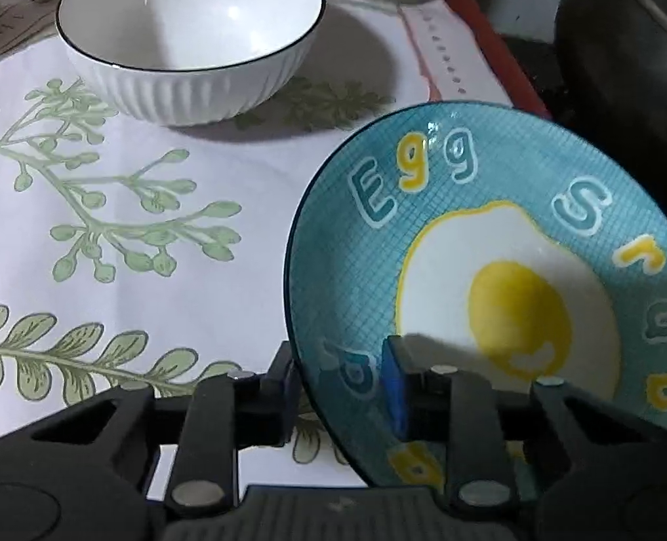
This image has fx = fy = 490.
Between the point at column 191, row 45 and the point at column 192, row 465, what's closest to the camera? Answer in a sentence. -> Comparing how far the point at column 191, row 45 and the point at column 192, row 465 are from the camera, the nearer is the point at column 192, row 465.
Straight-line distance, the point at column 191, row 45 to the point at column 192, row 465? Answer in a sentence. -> The distance from the point at column 191, row 45 to the point at column 192, row 465 is 221 millimetres.
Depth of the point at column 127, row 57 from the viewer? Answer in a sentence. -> The point at column 127, row 57 has a depth from the camera of 211 millimetres.
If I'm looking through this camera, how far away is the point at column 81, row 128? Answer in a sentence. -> The distance from the camera to the point at column 81, row 128 is 203 millimetres.
